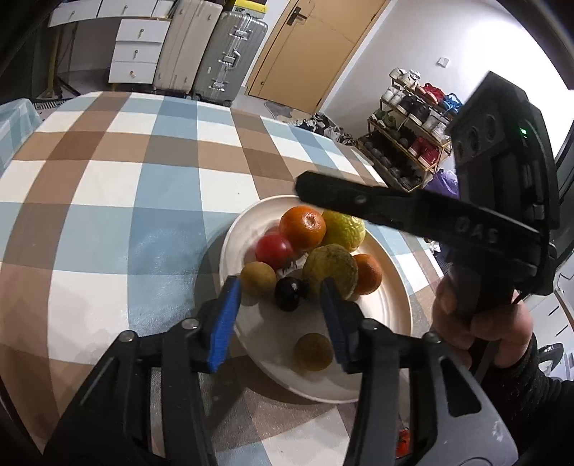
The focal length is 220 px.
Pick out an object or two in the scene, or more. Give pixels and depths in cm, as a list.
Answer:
- yellow lemon [346,229]: 20.3 cm
- plate [353,380]: 13.7 cm
- dark plum [289,293]: 15.4 cm
- red tomato [273,251]: 16.9 cm
- small brown fruit [257,279]: 15.1 cm
- rough green fruit [332,269]: 15.6 cm

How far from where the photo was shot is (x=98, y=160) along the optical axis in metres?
0.169

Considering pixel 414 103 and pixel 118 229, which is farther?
pixel 414 103

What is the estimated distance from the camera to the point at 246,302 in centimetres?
15.3

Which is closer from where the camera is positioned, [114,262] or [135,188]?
[114,262]

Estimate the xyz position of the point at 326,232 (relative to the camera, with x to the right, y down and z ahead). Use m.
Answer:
(0.044, 0.008, 0.209)

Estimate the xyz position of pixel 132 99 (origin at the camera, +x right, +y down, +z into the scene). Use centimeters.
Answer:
(-25.4, -21.4, 26.9)

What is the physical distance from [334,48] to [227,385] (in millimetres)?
2627

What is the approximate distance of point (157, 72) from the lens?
1.052 metres

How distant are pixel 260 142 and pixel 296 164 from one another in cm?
6.8

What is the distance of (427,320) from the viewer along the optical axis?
24.0 cm

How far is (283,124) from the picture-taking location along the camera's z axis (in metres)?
0.440

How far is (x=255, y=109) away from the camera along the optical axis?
1773 millimetres

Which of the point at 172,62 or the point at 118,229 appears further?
the point at 172,62

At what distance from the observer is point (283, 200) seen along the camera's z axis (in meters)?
0.217

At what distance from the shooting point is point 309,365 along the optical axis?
124 millimetres

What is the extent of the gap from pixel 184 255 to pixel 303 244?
0.099 m

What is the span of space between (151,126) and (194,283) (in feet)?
0.761
